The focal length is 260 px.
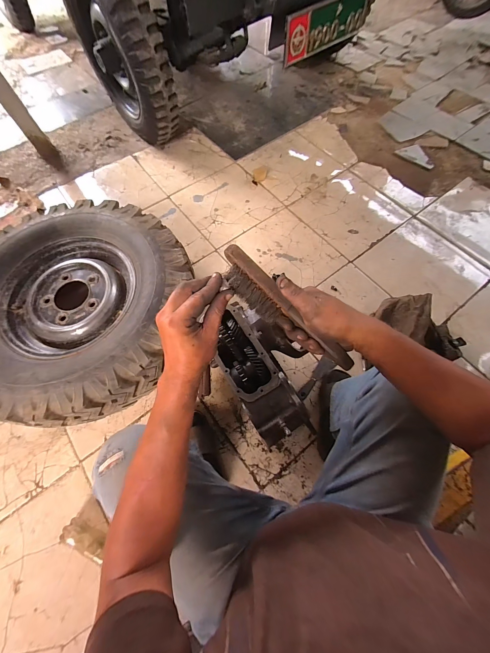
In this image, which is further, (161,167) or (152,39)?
(161,167)

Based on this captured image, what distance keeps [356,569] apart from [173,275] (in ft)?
2.501

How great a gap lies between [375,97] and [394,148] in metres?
0.458

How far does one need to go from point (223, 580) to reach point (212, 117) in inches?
76.41

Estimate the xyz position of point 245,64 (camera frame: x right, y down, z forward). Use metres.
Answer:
(0.005, -1.698, 1.652)

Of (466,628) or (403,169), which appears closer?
(466,628)

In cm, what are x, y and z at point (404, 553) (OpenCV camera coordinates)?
(16.4, 23.3, 26.2)

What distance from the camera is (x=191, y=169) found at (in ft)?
4.249

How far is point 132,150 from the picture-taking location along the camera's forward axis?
4.453 ft

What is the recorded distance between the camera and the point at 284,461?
0.781 m

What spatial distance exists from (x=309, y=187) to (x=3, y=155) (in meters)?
1.612

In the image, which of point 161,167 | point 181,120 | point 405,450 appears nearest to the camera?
point 405,450

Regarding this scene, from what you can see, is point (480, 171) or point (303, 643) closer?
point (303, 643)

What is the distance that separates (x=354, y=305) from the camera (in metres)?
0.969

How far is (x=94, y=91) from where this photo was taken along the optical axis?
60.86 inches

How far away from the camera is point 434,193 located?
1170 mm

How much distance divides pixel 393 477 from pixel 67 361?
802 mm

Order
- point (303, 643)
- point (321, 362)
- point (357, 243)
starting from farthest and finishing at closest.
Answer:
1. point (357, 243)
2. point (321, 362)
3. point (303, 643)

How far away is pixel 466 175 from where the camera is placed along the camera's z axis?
1.227 meters

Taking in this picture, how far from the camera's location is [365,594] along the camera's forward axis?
225 millimetres

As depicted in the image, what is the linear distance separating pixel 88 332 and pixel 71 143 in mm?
1246

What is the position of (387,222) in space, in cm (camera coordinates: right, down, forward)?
(62.3, -45.6, 111.4)

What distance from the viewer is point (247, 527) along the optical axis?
0.444m
